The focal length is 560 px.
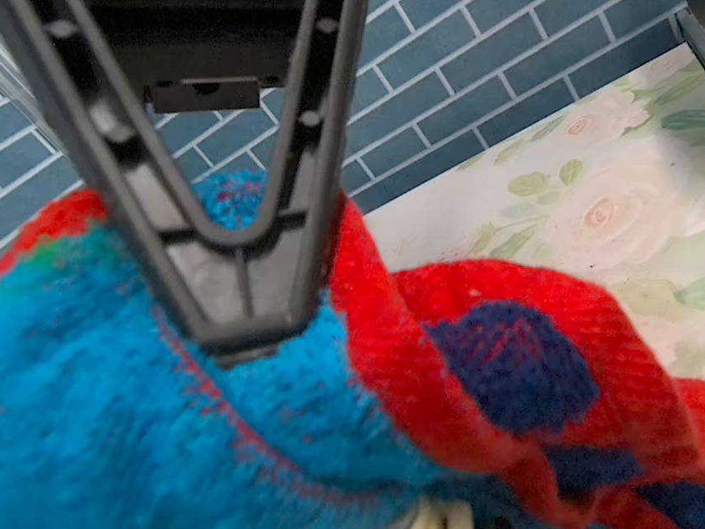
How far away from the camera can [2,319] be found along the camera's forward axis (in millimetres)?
68

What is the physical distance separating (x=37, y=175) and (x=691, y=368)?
78.9cm

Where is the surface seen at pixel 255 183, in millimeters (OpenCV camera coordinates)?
(-12, -10, 75)

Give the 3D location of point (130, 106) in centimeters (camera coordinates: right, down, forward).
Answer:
(-2.7, -1.9, 7.6)

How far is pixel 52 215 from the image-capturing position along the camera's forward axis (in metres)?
0.076

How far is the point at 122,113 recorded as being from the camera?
0.077 meters

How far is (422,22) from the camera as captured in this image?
59.7 cm

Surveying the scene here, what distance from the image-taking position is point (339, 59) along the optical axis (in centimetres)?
8.2

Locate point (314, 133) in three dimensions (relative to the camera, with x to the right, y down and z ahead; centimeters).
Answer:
(-0.5, -1.6, 7.6)

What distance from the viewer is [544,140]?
1.678 ft

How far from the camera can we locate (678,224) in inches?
12.32

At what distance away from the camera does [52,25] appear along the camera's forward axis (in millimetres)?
79

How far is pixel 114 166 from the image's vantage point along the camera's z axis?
0.243 ft
